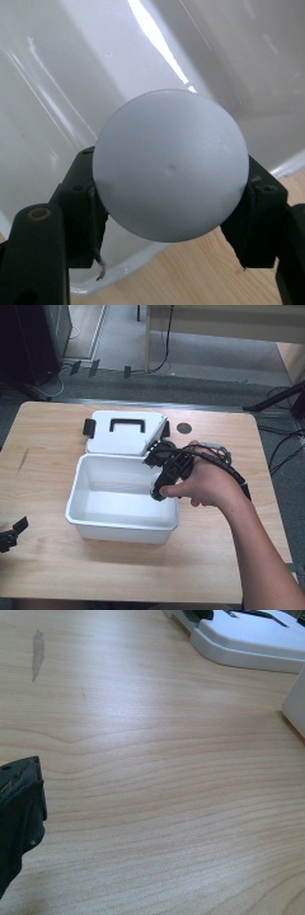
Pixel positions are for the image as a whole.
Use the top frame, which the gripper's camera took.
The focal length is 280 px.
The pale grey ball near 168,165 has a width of 0.04 meters.
